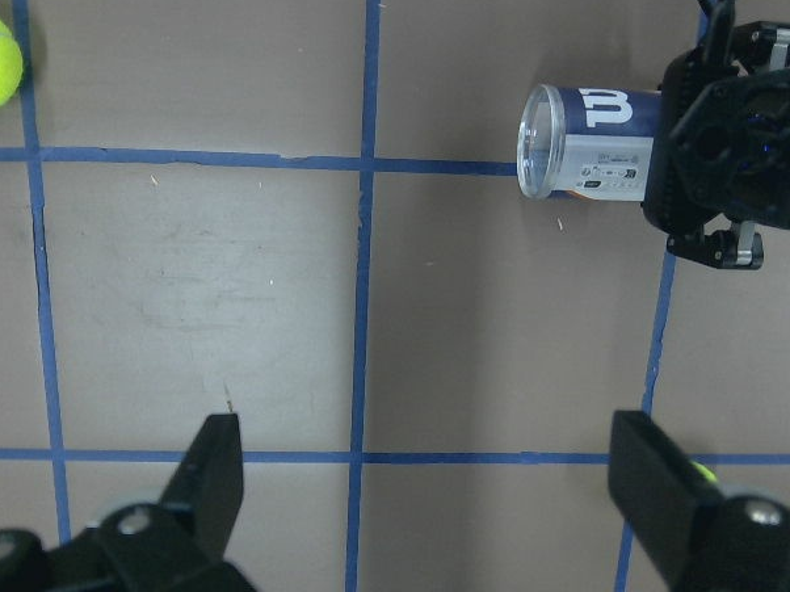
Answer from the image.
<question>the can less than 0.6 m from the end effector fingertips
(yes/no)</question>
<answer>yes</answer>
